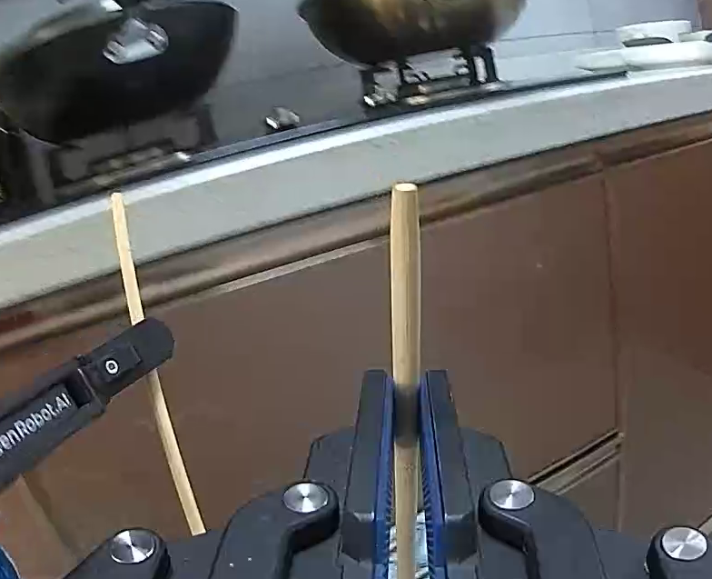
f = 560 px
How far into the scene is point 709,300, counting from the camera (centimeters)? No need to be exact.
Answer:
59
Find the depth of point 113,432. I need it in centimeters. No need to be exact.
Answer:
39
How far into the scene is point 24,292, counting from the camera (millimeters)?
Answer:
338
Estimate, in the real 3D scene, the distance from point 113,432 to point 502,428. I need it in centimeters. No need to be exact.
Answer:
35
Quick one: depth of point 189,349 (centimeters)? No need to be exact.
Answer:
39
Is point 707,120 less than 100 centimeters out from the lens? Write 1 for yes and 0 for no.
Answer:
1
